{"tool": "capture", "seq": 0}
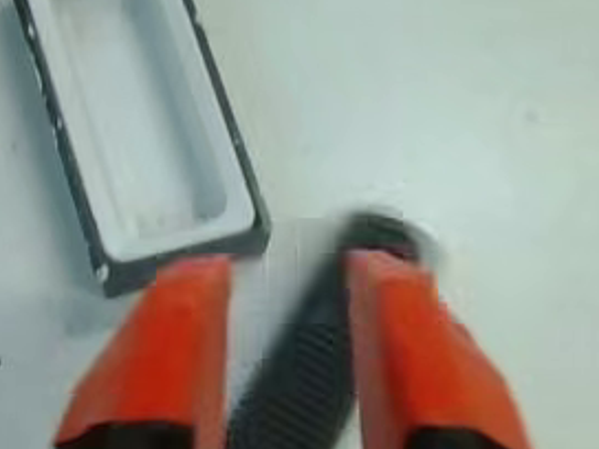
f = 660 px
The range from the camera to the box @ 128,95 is 21.2 cm.
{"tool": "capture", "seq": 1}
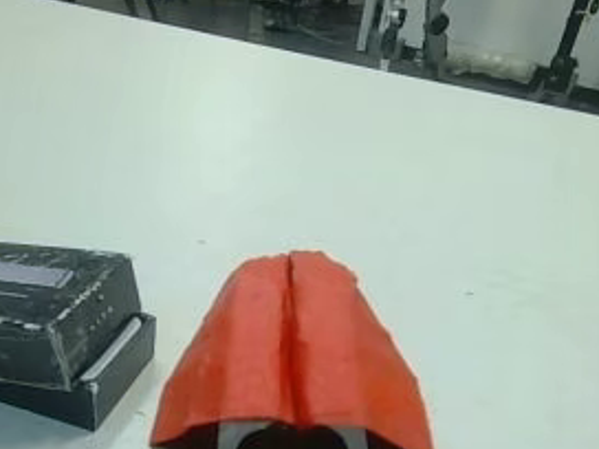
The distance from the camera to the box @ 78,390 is 21.8 cm.
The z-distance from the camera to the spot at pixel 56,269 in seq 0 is 18.8 cm.
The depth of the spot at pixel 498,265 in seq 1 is 37.6 cm.
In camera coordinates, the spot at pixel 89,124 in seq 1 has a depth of 48.5 cm.
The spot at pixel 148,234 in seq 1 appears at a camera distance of 35.6 cm.
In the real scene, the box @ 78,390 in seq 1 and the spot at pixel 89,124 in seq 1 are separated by 30.5 cm, point to point.
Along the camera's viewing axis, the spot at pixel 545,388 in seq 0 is 19.9 cm out.
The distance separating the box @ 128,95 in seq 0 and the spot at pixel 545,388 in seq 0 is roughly 15.7 cm.
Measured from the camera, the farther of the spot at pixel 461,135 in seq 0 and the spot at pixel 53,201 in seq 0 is the spot at pixel 461,135 in seq 0.
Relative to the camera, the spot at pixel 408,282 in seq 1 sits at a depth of 34.6 cm.
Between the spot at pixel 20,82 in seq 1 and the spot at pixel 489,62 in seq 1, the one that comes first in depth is the spot at pixel 20,82 in seq 1.
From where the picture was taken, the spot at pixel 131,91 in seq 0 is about 21.2 cm away.
